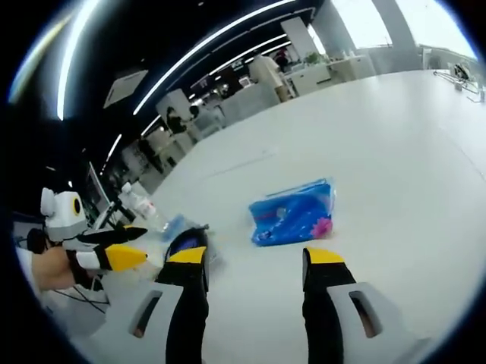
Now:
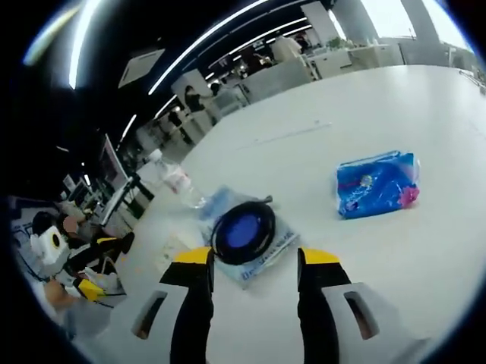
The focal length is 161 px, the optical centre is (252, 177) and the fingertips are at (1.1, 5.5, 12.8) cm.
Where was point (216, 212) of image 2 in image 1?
[174, 235]
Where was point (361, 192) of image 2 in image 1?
[275, 223]
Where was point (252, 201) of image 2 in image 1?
[195, 227]
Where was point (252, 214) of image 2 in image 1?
[192, 239]
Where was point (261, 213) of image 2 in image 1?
[198, 238]
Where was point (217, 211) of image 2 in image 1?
[174, 235]
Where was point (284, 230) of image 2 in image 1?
[212, 253]
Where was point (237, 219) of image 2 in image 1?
[182, 242]
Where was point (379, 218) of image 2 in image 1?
[290, 246]
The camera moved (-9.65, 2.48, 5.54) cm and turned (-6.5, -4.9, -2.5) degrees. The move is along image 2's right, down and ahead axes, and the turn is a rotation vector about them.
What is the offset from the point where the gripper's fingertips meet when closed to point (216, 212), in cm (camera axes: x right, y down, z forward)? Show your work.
Match in image 1: (174, 235)
Lens distortion: too large to triangulate
Estimated depth ≈ 31.5 cm
Right of the camera ≈ -7.2 cm
Down from the camera ≈ 7.2 cm
From the fingertips = (right, down, depth) - fingertips = (-7.2, 7.2, 31.5) - (1.1, 5.5, 12.8) = (-8.3, 1.7, 18.7) cm
Would closing now pinch that exact spot? no
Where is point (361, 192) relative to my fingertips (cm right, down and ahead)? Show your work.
Match in image 1: (275, 223)
Lens distortion: too large to triangulate
Estimated depth ≈ 18.4 cm
Right of the camera ≈ 15.1 cm
Down from the camera ≈ 2.2 cm
From the fingertips = (right, down, depth) - fingertips = (15.1, 2.2, 18.4) - (1.1, 5.5, 12.8) = (14.0, -3.3, 5.6) cm
Would closing now pinch that exact spot? no
